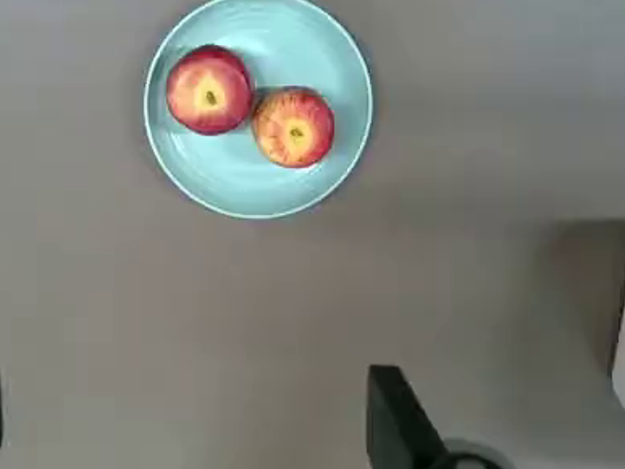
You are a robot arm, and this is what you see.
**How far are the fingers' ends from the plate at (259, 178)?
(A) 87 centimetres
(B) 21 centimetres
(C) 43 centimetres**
(C)

